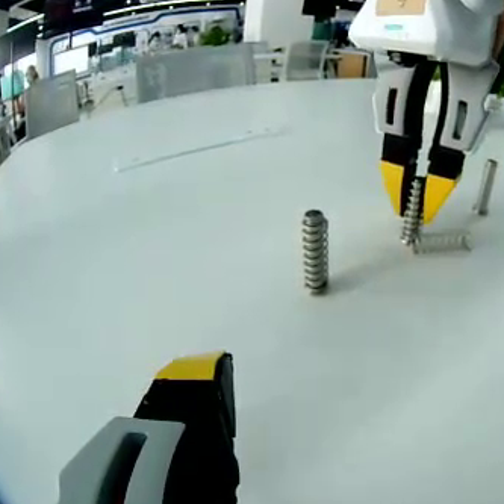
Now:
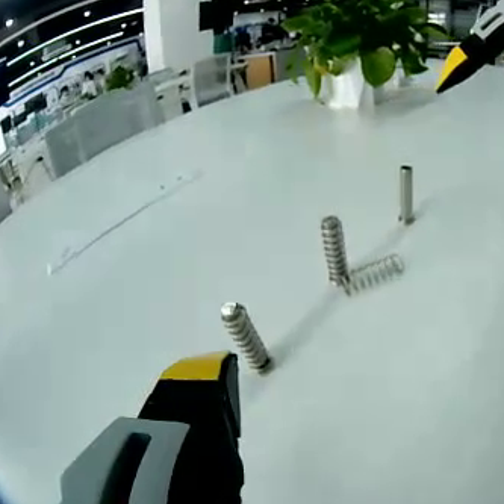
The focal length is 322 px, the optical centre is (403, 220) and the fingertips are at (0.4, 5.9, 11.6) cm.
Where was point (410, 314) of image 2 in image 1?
[470, 284]
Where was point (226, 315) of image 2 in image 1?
[308, 221]
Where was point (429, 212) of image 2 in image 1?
[502, 213]
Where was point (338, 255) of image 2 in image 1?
[416, 216]
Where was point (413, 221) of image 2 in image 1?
[486, 215]
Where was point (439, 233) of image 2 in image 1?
out of view
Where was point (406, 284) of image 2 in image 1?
[469, 262]
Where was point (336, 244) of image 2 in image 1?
[418, 204]
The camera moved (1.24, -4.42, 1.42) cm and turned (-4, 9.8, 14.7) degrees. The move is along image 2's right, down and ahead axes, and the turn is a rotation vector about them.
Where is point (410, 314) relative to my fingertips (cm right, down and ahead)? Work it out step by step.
In image 1: (470, 284)
Lens distortion: small
Without the rotation = (470, 284) rotated by (4, -9.8, -14.7) degrees = (425, 248)
Shift in y = 248 - 314 = -66 px
Pixels from centre = 248 - 220 = 28 px
Depth = (focal length * move down - pixels from centre * move ahead) / shift = (322 * (-4.42) - 28 * 1.42) / (-66) = (-1423.24 - 39.76) / (-66) = -1463 / (-66) = 22.2 cm
Right of the camera ~ 0.5 cm
Down from the camera ~ 6.6 cm
From the fingertips = (right, down, depth) - fingertips = (0.5, 6.6, 22.2) - (0.4, 5.9, 11.6) = (0.1, 0.7, 10.6) cm
Would the fingertips close on that exact spot? no
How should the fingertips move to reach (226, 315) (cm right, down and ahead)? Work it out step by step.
In image 1: (308, 221)
Lens distortion: too large to triangulate
Depth by eye ~ 14.6 cm
Right of the camera ~ -9.4 cm
Down from the camera ~ 5.0 cm
From the fingertips = (right, down, depth) - fingertips = (-9.4, 5.0, 14.6) - (0.4, 5.9, 11.6) = (-9.8, -0.9, 3.0) cm
Would the fingertips close on that exact spot? no
